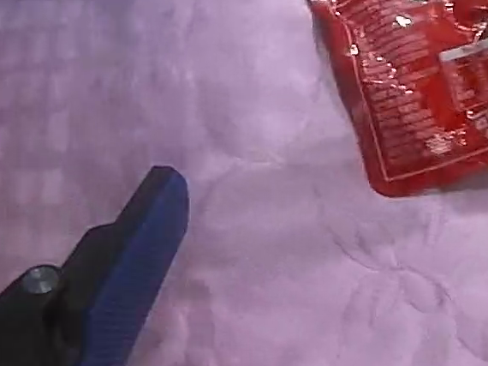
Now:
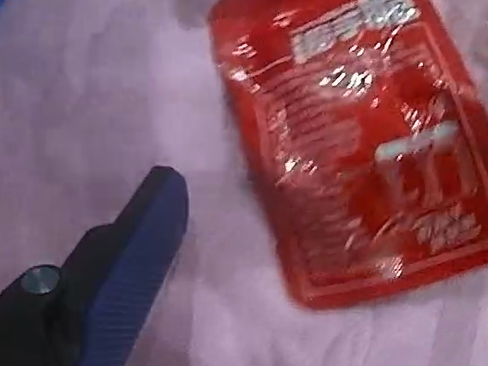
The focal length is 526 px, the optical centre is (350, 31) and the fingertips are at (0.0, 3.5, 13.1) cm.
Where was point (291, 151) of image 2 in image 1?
[371, 59]
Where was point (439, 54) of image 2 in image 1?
out of view
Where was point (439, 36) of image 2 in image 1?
out of view
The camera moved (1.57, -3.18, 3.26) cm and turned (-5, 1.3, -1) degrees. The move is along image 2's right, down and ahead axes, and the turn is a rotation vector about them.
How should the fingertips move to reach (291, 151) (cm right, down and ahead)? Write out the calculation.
Match in image 1: (371, 59)
Lens distortion: small
Without the rotation = (371, 59) rotated by (5, -1.3, 1) degrees = (359, 13)
Parallax in y = 13 - 151 = -138 px
Pixels from centre = 13 - 31 = -18 px
Depth = (focal length × move down - pixels from centre × move ahead) / parallax = (526 × (-3.18) - (-18) × 3.26) / (-138) = (-1672.68 - (-58.68)) / (-138) = -1614 / (-138) = 11.7 cm
Right of the camera = (x - centre x) × depth / focal length = (291 - 350) × 11.7 / 526 = -1.3 cm
Down from the camera = (y - centre y) × depth / focal length = (151 - 31) × 11.7 / 526 = 2.7 cm
Offset = (right, down, depth) - fingertips = (-1.3, 2.7, 11.7) - (0.0, 3.5, 13.1) = (-1.3, -0.8, -1.4) cm
Would closing now pinch that exact spot? maybe
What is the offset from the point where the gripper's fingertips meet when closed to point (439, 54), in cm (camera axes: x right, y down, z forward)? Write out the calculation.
Match in image 1: out of view, so can't triangulate
Estimated depth ≈ 12.8 cm
Right of the camera = (x - centre x) × depth / focal length = (439 - 350) × 12.8 / 526 = 2.2 cm
Down from the camera = (y - centre y) × depth / focal length = (54 - 31) × 12.8 / 526 = 0.6 cm
Offset = (right, down, depth) - fingertips = (2.2, 0.6, 12.8) - (0.0, 3.5, 13.1) = (2.2, -2.9, -0.3) cm
Would closing now pinch that exact spot? no
